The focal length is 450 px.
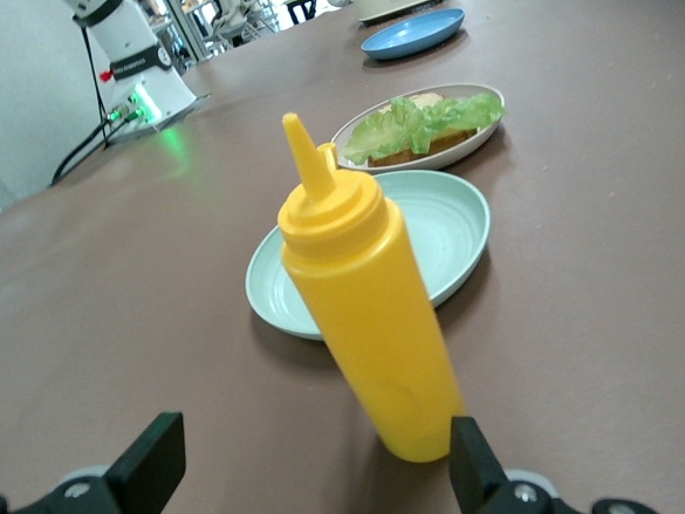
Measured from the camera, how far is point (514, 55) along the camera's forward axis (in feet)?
2.09

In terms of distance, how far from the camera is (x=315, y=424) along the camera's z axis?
10.54 inches

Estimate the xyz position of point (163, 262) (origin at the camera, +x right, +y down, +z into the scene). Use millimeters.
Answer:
(-197, 7, 500)

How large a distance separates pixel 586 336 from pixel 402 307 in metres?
0.15

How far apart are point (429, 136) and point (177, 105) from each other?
801mm

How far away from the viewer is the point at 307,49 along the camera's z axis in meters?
1.16

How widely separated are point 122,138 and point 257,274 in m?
0.84

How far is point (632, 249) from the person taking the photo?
0.945 ft

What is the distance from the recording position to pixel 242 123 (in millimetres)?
824

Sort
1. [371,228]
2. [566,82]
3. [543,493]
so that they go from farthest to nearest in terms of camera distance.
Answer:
1. [566,82]
2. [371,228]
3. [543,493]

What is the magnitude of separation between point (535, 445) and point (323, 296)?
0.14 metres

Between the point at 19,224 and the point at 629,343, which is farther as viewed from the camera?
the point at 19,224

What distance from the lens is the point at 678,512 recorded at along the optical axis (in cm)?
17.6

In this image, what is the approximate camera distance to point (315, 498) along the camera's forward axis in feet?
0.76

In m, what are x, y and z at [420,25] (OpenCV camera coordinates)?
(0.155, -0.457, 0.888)

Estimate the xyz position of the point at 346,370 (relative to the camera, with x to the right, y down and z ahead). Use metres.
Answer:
(0.002, 0.047, 0.187)

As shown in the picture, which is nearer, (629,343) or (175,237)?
(629,343)

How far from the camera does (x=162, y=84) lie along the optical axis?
101.5cm

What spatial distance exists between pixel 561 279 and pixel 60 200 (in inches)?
33.74

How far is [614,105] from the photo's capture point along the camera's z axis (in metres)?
0.44

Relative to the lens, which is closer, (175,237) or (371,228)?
(371,228)

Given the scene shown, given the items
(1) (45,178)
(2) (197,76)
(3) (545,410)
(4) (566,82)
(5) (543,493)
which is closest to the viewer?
(5) (543,493)

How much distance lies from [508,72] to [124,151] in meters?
0.77
